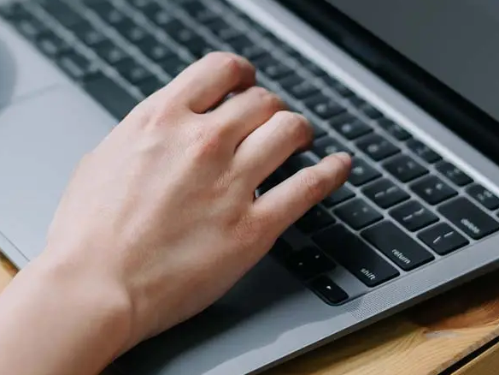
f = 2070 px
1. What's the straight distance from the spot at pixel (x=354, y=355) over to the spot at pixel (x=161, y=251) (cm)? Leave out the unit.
8.4
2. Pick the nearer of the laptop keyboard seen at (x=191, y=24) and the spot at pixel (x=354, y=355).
spot at pixel (x=354, y=355)
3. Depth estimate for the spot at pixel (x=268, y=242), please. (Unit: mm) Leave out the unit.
774
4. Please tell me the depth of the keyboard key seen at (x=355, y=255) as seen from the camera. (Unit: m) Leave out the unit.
0.784
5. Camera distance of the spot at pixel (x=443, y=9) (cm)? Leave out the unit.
84.1
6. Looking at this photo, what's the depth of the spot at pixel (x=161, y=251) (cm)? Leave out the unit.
75.3
